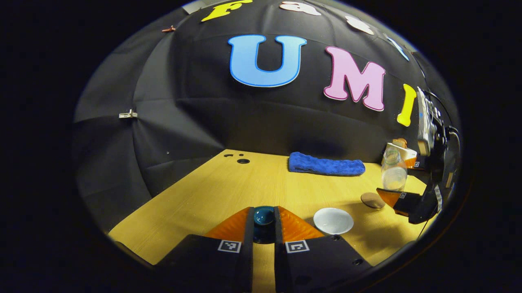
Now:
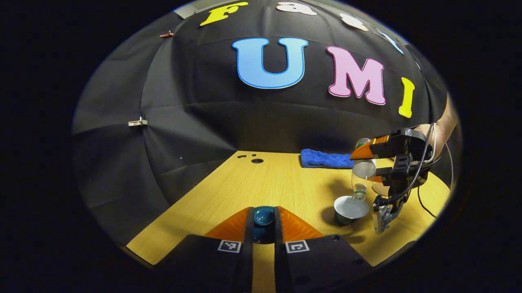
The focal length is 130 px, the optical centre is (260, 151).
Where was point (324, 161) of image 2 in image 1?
[312, 166]
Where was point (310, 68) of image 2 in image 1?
[306, 68]
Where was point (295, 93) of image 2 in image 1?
[288, 93]
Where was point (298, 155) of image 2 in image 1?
[287, 158]
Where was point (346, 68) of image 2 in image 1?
[345, 69]
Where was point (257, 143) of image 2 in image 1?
[245, 143]
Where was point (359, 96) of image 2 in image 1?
[356, 100]
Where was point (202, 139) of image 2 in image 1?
[190, 136]
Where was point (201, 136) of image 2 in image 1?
[189, 132]
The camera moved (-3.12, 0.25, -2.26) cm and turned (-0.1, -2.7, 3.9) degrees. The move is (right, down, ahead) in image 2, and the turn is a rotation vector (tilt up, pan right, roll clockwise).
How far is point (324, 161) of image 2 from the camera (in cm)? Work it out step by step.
In image 1: (312, 166)
Lens distortion: too large to triangulate
Estimated depth ≈ 50.2 cm
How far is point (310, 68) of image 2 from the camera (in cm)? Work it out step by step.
In image 1: (306, 68)
Lens distortion: too large to triangulate
Estimated depth ≈ 42.7 cm
